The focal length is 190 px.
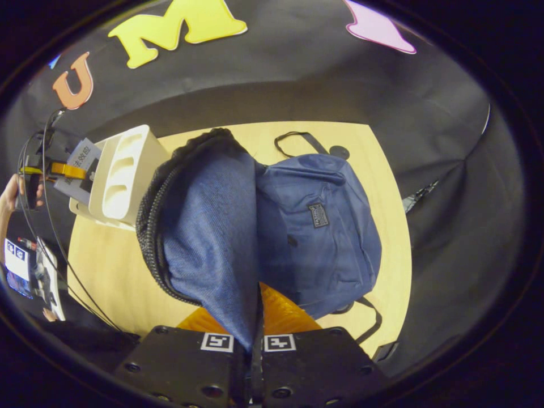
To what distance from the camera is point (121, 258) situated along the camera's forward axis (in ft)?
1.37

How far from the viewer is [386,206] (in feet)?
1.35

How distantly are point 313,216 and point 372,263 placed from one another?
0.535ft

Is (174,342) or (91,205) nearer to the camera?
(174,342)

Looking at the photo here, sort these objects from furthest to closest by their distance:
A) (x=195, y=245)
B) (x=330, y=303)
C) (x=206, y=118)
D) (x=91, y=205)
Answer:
(x=206, y=118), (x=91, y=205), (x=330, y=303), (x=195, y=245)

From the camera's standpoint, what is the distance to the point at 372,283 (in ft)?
0.98

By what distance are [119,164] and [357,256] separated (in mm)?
578

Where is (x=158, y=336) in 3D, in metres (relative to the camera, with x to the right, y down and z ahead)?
(-0.048, 0.066, 0.050)

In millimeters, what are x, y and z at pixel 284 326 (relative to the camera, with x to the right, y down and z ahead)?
(9, 71, 78)

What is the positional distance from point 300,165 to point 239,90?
30.1cm

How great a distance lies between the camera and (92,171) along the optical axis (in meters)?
0.35

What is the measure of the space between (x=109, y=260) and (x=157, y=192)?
611 millimetres

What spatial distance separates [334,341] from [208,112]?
2.074 feet

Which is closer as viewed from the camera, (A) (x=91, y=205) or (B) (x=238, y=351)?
(B) (x=238, y=351)

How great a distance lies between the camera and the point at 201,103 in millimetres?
450

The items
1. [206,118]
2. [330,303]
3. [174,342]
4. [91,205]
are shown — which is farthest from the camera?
[206,118]

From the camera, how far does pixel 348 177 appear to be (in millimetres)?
358

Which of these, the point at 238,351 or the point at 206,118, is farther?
the point at 206,118

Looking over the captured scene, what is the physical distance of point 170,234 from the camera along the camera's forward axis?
0.09 meters

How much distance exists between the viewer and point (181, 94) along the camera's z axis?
399 mm

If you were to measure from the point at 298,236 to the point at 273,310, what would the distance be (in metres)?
0.27

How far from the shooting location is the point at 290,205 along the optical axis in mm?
375

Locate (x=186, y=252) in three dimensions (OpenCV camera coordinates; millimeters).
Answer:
(-46, 29, 91)
